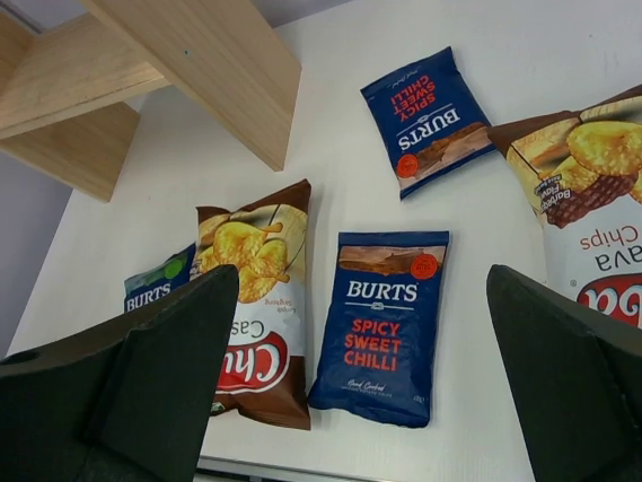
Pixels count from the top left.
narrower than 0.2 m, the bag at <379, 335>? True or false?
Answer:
true
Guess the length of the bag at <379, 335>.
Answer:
approximately 0.198 m
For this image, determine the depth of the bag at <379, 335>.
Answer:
approximately 0.452 m
